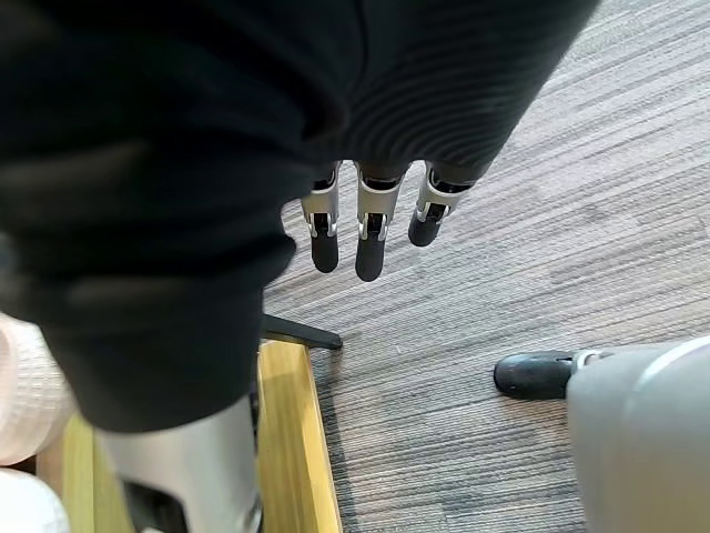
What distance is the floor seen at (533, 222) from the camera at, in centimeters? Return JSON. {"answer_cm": 51.6}
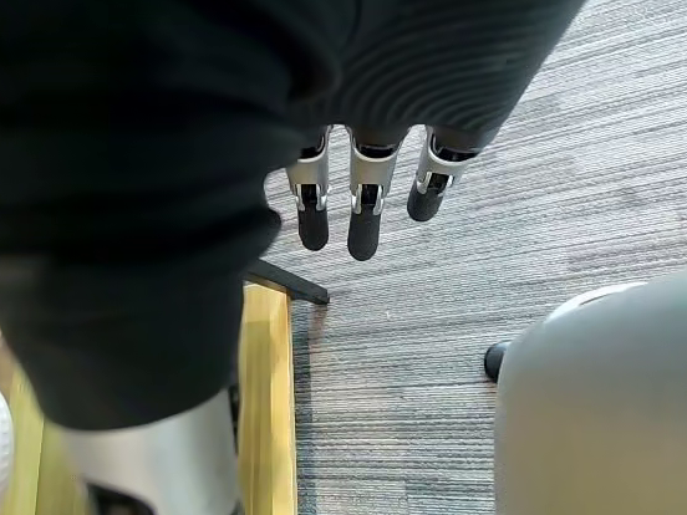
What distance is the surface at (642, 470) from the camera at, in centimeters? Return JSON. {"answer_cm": 9.1}
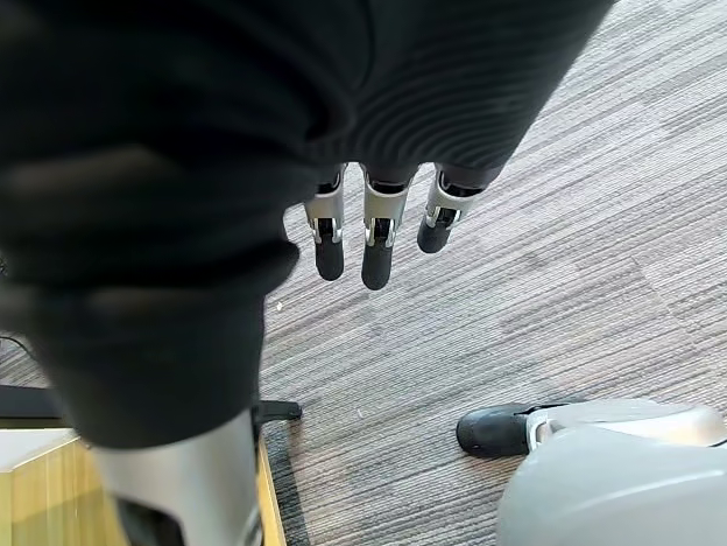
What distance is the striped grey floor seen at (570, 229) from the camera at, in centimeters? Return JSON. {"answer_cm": 53.0}
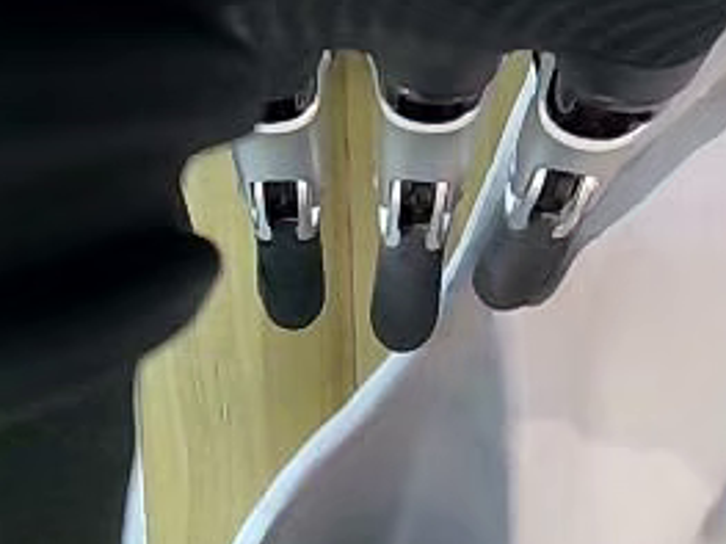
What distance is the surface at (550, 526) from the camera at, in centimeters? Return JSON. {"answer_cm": 17.1}
